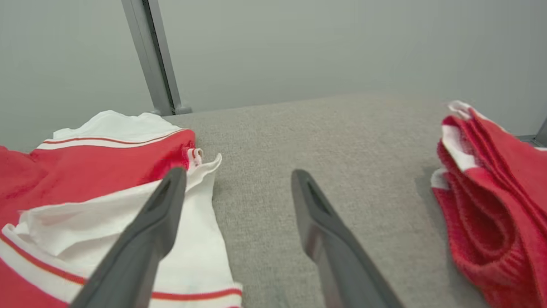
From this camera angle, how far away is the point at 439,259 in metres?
0.17

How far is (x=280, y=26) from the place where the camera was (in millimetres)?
569

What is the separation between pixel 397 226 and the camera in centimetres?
18.8

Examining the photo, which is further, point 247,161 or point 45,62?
point 45,62

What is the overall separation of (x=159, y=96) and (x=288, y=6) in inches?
13.13

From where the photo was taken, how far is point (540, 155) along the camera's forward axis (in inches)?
7.61

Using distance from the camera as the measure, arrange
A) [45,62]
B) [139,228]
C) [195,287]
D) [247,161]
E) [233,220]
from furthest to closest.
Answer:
[45,62], [247,161], [233,220], [195,287], [139,228]

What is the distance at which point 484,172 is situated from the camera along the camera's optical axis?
162 mm

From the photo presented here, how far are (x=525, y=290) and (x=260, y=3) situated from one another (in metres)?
0.56

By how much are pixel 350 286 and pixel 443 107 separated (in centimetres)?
33.5

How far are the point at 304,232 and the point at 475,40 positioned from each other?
744 millimetres

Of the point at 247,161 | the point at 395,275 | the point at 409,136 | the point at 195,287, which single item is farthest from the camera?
the point at 409,136

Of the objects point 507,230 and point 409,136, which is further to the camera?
point 409,136

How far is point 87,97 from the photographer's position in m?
0.57

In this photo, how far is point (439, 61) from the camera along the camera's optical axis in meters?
0.65

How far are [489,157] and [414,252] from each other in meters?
0.07

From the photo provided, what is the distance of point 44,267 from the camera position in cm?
13.2

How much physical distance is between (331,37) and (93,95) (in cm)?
53.4

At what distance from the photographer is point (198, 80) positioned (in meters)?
0.60

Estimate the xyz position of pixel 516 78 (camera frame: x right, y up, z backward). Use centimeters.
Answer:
(57.6, 17.9, -69.7)

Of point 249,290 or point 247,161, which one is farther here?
point 247,161

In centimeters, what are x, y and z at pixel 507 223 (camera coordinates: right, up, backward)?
(11.8, -3.5, -14.7)

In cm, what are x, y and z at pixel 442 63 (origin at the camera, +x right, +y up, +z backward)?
(37.7, 20.3, -65.7)
